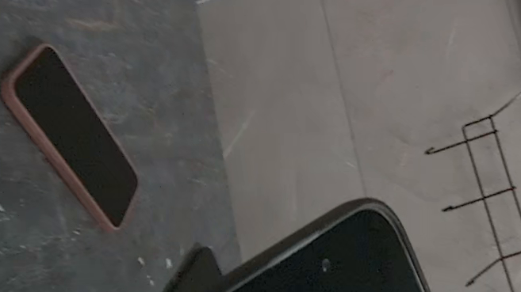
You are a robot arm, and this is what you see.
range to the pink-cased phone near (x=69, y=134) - 17 in
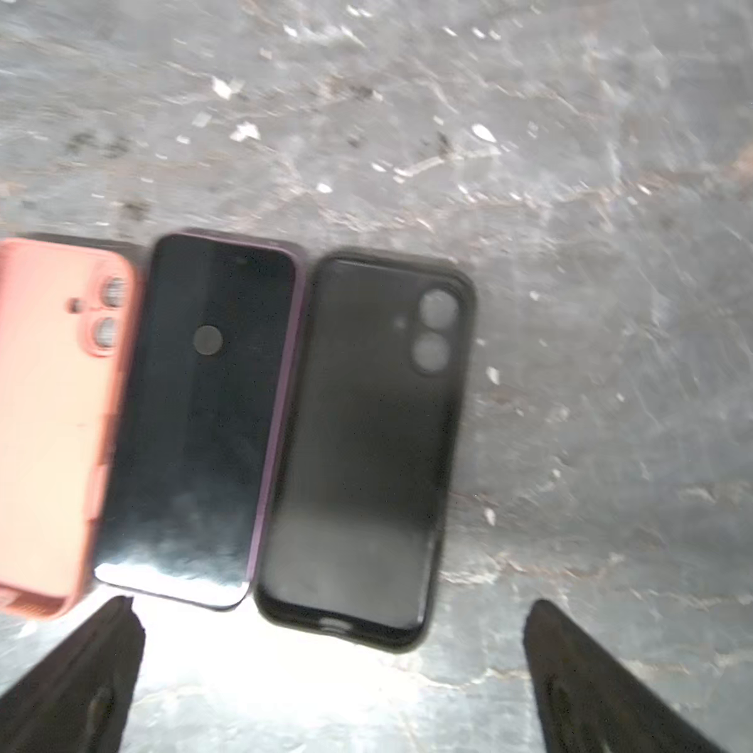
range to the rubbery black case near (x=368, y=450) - 7 in
